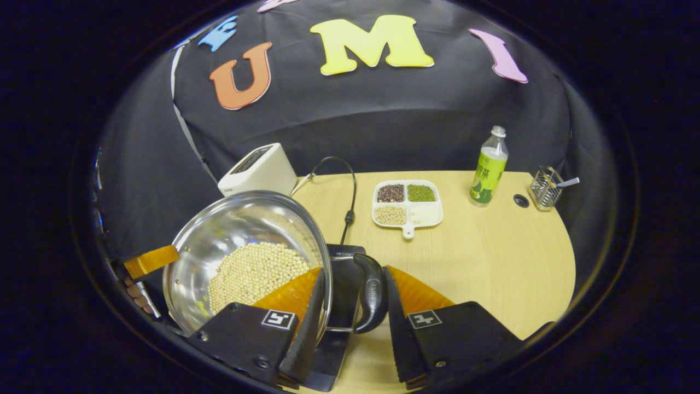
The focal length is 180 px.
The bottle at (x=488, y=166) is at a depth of 10.9 inches.
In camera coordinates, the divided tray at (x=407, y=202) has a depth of 15.6 inches.
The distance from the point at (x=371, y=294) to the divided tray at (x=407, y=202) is 12.6 inches.
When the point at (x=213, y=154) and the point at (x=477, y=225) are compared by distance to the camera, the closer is the point at (x=477, y=225).
